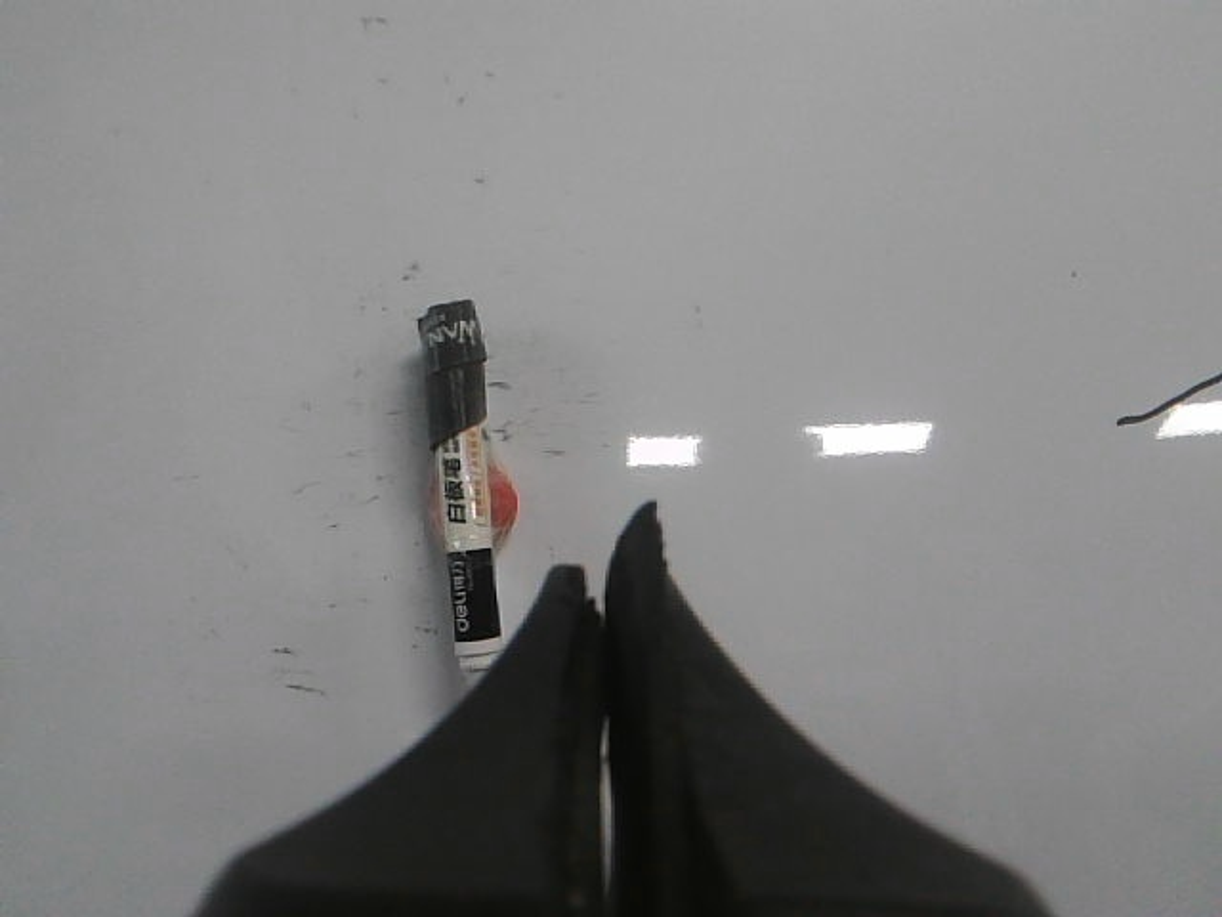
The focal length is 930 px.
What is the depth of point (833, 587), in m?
0.326
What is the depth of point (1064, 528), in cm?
33.0
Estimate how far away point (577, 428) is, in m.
0.331
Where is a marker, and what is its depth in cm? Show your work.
Position in the image: (451, 335)
Opposite edges: (436, 491), (489, 486)
Size in the image = sqrt((489 - 436)**2 + (491 - 486)**2) = 53 px
Actual size ~ 1.7 cm
Depth = focal length * actual size / size in the image = 930 * 1.7 / 53 = 29.8 cm
